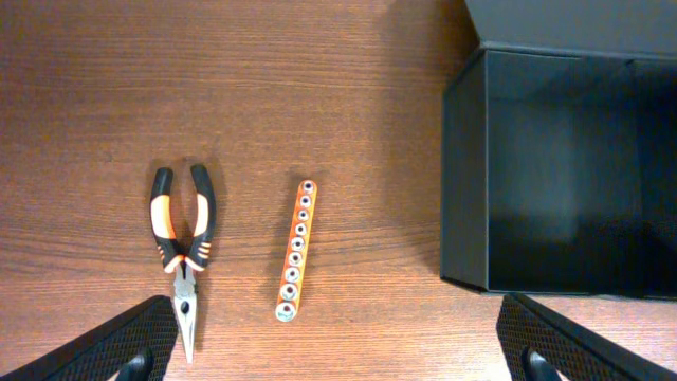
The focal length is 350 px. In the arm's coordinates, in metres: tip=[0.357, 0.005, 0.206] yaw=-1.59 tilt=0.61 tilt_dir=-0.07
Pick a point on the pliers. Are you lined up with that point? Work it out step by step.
Pliers: pixel (180, 262)
Going straight down, the gripper lands at: (329, 266)
Error right in the image: about -0.125 m
Error up in the image: about 0.003 m
Image right, in the arm's axes = (cos(yaw), sin(yaw)) = (cos(-1.59), sin(-1.59)) = (-0.019, -1.000)
Image up, in the arm's axes = (-sin(yaw), cos(yaw)) = (1.000, -0.019)
Move = error right * image right + error up * image up = -0.125 * (-0.019, -1.000) + 0.003 * (1.000, -0.019) = (0.005, 0.125) m
Target = tip + move = (0.357, 0.005) + (0.005, 0.125) = (0.362, 0.130) m
Length of the move = sqrt(0.005^2 + 0.125^2) = 0.125 m
Lined up (within 0.02 m)? 0.125 >= 0.02, so no
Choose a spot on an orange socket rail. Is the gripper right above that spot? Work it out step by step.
Orange socket rail: pixel (304, 206)
Going straight down, the gripper lands at: (329, 266)
Error right in the image: about -0.022 m
Error up in the image: about 0.052 m
Image right, in the arm's axes = (cos(yaw), sin(yaw)) = (cos(-1.59), sin(-1.59)) = (-0.019, -1.000)
Image up, in the arm's axes = (-sin(yaw), cos(yaw)) = (1.000, -0.019)
Move = error right * image right + error up * image up = -0.022 * (-0.019, -1.000) + 0.052 * (1.000, -0.019) = (0.052, 0.021) m
Target = tip + move = (0.357, 0.005) + (0.052, 0.021) = (0.409, 0.026) m
Length of the move = sqrt(0.052^2 + 0.021^2) = 0.056 m
Lined up (within 0.02 m)? 0.056 >= 0.02, so no
